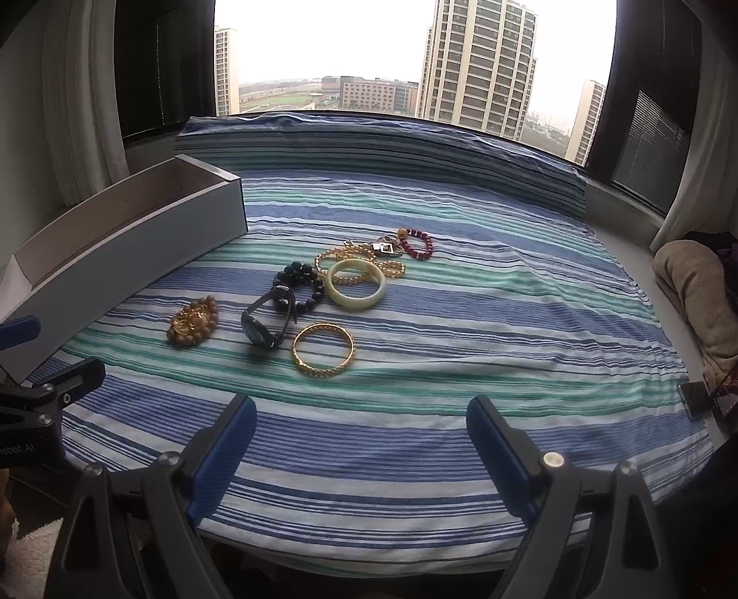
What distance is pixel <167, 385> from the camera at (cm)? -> 27.9 cm
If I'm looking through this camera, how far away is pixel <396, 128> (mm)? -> 736 mm
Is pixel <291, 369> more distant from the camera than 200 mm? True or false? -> true
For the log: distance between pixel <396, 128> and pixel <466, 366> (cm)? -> 68.6 cm
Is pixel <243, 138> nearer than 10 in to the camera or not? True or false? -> false
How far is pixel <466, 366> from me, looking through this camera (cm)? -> 34.0 cm
